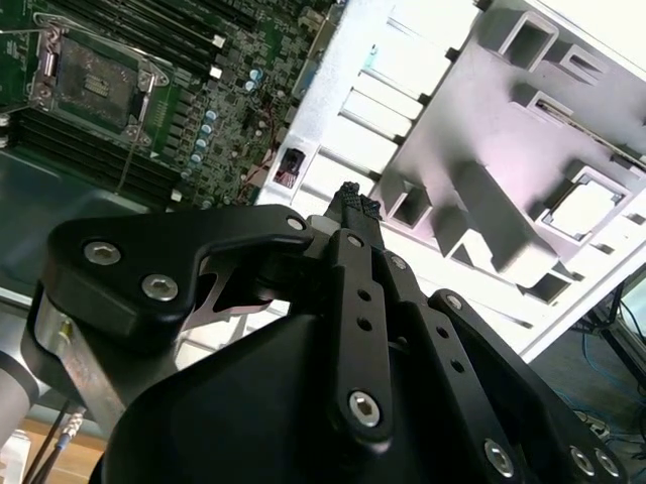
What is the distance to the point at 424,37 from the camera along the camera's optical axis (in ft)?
1.018

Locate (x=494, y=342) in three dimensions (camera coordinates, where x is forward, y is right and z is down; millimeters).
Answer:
(105, 46, 27)

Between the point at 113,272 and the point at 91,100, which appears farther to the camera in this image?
the point at 91,100

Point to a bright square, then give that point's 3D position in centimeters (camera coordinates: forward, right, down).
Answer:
(585, 207), at (36.0, 24.0, -3.0)

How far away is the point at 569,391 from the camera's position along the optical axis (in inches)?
69.06

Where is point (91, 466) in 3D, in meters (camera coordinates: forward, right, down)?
(0.856, -0.497, 0.490)

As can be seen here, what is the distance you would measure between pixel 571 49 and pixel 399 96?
4.99 inches

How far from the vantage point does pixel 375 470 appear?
6.2 centimetres

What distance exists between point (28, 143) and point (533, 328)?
552 mm

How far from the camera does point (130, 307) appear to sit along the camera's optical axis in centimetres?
6.7

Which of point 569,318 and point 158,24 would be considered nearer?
point 158,24

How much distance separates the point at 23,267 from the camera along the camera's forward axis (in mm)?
259

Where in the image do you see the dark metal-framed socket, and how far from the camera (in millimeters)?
(91, 85), 317 millimeters

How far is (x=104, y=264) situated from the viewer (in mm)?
72

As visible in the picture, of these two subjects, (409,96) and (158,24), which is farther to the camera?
(409,96)

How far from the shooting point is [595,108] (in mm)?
328

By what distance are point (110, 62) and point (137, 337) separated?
0.313 metres

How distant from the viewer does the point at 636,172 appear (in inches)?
13.02

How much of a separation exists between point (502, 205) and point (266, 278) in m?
0.237
